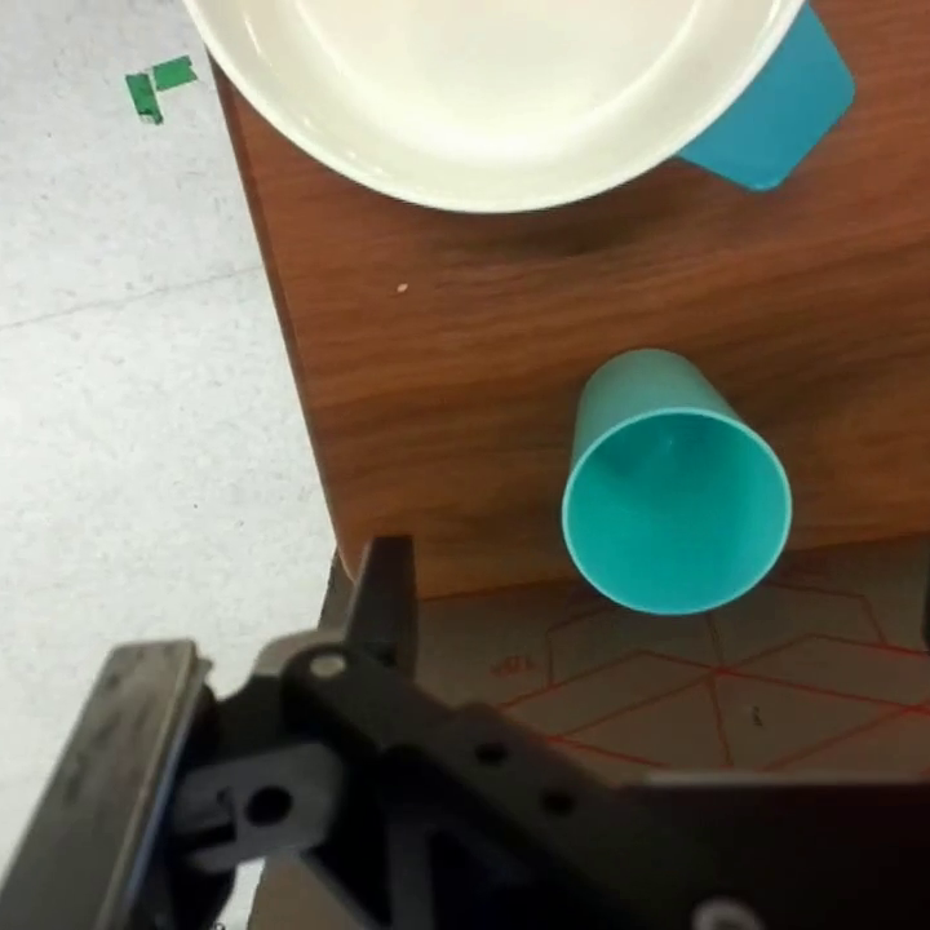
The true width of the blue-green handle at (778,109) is 1.8 cm.
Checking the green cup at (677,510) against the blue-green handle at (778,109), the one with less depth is the blue-green handle.
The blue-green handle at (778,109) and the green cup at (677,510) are 10.4 cm apart.
